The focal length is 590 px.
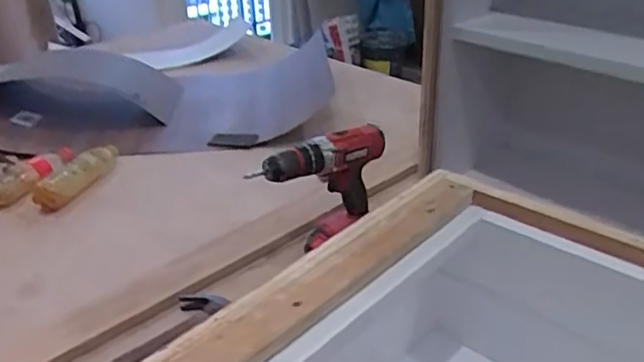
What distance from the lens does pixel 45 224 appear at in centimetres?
110.4

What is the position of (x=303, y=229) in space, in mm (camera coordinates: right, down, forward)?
(-32, 83, 1007)

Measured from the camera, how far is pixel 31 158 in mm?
1324

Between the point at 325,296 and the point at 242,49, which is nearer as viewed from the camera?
the point at 325,296

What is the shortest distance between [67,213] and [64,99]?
0.672 meters

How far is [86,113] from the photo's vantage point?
163.1cm

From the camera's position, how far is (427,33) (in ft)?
3.739

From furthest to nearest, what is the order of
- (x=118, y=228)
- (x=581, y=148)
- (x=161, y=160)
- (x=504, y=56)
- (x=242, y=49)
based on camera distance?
(x=242, y=49) → (x=161, y=160) → (x=118, y=228) → (x=581, y=148) → (x=504, y=56)

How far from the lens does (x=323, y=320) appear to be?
48.5 centimetres

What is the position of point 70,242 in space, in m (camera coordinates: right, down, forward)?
(-0.461, 0.112, 1.075)

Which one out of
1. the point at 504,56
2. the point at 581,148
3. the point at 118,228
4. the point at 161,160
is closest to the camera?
the point at 504,56

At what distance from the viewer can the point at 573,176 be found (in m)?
1.080

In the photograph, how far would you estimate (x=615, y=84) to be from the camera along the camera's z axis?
0.782 meters

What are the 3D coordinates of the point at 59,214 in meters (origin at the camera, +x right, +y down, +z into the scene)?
(-0.503, 0.065, 1.123)

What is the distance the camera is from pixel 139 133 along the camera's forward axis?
1.541 m

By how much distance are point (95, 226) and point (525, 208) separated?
846mm

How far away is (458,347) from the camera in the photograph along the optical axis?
0.733 m

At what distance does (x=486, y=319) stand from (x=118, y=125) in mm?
1195

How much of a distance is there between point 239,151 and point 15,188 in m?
0.458

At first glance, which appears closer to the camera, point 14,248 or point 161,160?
point 14,248

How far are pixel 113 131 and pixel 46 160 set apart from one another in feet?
0.909

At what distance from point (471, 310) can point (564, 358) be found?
11.2 centimetres

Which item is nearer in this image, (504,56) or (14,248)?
(504,56)
